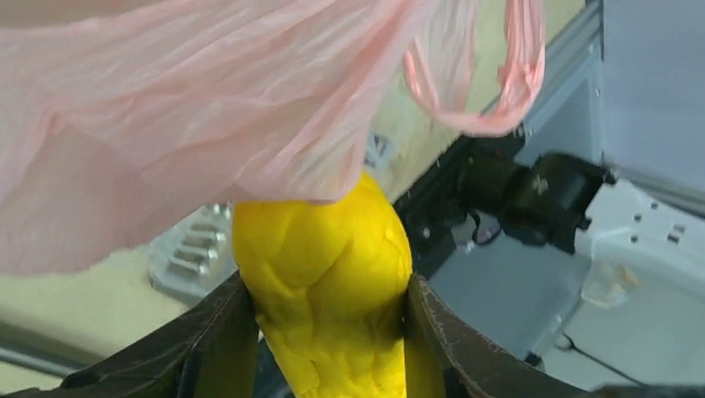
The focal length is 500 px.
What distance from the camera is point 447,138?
1.680ft

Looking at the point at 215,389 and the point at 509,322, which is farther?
the point at 509,322

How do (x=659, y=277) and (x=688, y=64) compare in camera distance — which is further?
(x=688, y=64)

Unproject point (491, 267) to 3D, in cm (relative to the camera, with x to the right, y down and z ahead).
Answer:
(18.6, 9.2, 65.7)

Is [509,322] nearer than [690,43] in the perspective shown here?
No

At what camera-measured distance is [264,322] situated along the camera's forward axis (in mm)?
133

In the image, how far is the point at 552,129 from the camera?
2.127 feet

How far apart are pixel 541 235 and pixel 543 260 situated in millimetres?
352

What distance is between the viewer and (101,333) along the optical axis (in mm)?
336

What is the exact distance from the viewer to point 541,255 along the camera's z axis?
759mm

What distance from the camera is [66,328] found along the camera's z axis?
12.50 inches

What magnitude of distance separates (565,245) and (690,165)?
0.39 meters

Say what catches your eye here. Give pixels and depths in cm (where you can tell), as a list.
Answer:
- yellow banana (330, 260): 11.8 cm
- pink plastic bag (116, 92)

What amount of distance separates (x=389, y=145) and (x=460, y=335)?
37.1cm

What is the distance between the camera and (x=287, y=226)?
11.8 cm

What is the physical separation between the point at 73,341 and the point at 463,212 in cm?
38.6

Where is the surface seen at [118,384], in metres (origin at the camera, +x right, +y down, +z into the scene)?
(-0.032, 0.025, 0.067)

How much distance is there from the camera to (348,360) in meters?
0.14
